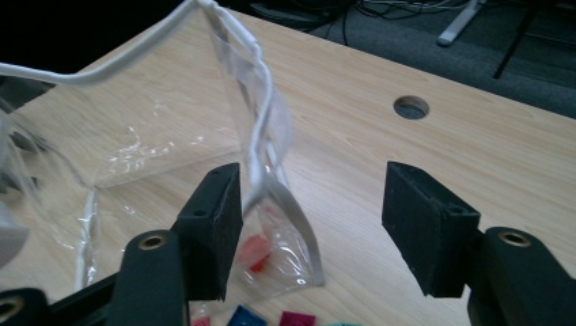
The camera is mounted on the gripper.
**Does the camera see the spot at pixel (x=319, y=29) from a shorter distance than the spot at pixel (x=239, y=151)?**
no

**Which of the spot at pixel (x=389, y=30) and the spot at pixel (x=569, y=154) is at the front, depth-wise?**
the spot at pixel (x=569, y=154)

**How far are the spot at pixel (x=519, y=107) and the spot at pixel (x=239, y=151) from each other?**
38.9 cm

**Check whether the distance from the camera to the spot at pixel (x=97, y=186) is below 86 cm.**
yes

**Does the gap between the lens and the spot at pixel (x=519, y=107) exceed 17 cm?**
yes

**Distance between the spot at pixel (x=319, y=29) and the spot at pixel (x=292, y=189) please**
158.3 cm

